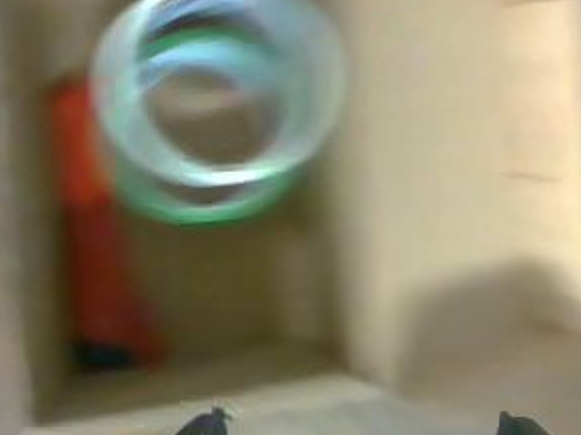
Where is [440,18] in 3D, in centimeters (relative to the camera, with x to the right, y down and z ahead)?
(7.5, -9.9, 31.4)

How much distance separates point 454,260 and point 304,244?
9.2 cm

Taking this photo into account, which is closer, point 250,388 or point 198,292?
point 250,388

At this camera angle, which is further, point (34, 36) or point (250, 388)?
point (34, 36)

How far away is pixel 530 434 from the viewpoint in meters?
0.08

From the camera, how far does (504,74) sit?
1.117 feet

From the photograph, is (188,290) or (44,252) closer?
(44,252)

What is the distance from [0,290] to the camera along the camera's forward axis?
35.0cm

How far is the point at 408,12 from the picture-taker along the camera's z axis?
0.995 feet

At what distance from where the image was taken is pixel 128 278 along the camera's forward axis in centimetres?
35.2

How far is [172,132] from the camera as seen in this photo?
36.1 cm

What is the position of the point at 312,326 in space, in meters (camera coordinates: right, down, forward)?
(0.014, 0.062, 0.370)

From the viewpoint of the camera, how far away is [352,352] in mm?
325

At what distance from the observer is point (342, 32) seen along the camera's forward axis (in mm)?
291

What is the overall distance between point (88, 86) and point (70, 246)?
83mm

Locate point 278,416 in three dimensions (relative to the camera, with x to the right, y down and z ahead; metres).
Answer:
(-0.006, 0.112, 0.369)

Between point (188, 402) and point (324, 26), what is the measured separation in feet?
0.57

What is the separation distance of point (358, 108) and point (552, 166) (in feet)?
0.43

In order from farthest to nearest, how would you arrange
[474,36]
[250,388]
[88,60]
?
[88,60] → [474,36] → [250,388]

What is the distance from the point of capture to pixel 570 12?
0.33m

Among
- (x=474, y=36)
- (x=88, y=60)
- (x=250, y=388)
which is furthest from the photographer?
(x=88, y=60)

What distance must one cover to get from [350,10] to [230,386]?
17.8 centimetres

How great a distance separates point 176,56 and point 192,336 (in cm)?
14.8
